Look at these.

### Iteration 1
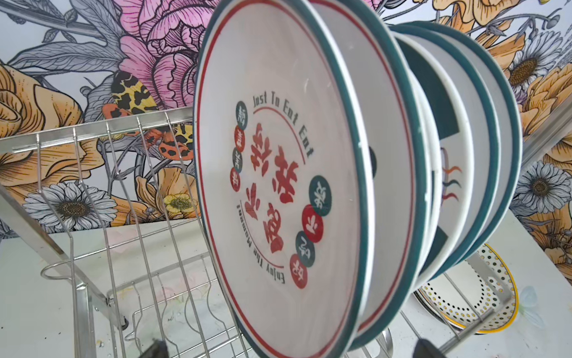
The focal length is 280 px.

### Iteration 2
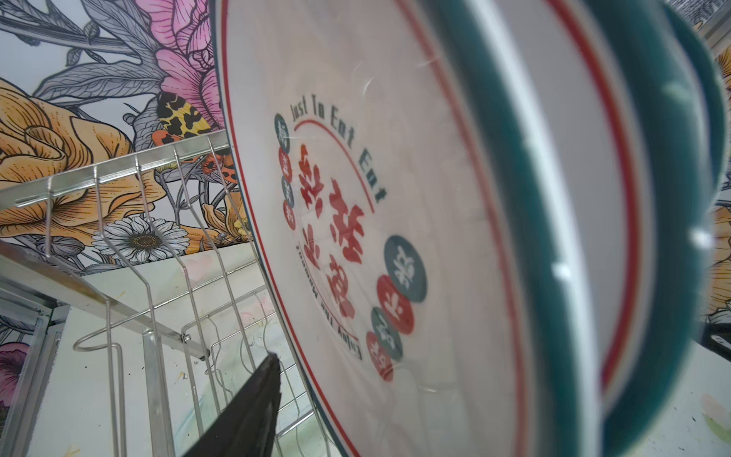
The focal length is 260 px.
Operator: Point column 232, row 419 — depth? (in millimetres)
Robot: 65
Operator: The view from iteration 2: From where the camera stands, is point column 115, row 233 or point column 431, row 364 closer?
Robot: point column 431, row 364
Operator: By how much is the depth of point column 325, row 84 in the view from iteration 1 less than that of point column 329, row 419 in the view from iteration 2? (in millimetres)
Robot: 33
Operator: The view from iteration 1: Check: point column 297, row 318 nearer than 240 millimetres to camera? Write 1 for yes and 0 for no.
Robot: 1
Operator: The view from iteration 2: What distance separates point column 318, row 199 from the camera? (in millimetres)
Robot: 125
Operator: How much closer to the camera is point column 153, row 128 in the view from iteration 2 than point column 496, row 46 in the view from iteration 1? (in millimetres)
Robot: 181
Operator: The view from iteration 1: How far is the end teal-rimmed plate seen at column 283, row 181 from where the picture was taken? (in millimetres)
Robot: 163
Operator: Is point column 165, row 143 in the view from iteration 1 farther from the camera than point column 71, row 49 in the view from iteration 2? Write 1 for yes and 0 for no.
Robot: 1
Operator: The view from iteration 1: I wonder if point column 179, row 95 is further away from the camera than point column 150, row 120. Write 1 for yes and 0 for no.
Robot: 1
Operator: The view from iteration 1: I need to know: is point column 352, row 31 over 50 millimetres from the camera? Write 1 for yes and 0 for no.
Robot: 1
